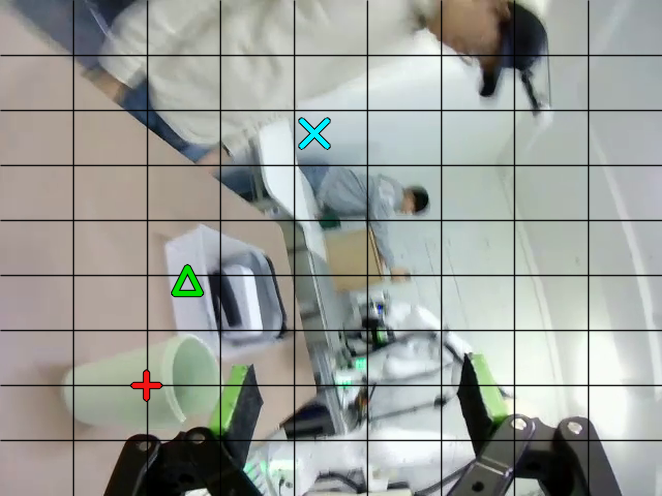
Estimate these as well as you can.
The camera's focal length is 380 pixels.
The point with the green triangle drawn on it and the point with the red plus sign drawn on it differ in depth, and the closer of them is the point with the red plus sign drawn on it.
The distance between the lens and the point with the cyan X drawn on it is 2664 mm.
